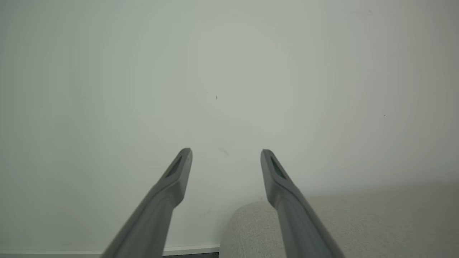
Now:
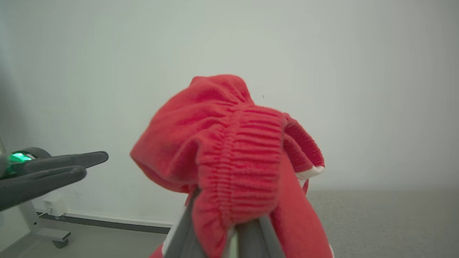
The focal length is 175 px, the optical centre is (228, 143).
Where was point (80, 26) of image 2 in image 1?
out of view
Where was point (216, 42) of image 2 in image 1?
[166, 29]
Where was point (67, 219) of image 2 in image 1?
out of view
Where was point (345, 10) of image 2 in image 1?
[302, 18]
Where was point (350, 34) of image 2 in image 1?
[306, 42]
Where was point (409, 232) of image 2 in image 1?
[369, 238]
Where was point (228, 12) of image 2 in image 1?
out of view
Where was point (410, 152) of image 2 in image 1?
[351, 157]
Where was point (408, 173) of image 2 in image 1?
[350, 177]
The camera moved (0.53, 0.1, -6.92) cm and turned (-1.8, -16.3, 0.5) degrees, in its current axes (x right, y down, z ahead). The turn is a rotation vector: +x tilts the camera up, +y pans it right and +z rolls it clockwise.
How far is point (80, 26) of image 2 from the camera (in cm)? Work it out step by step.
Same point in image 1: out of view, so can't triangulate
Depth ≈ 57.5 cm
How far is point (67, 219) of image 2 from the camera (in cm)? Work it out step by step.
Same point in image 1: out of view, so can't triangulate
Depth ≈ 86.4 cm
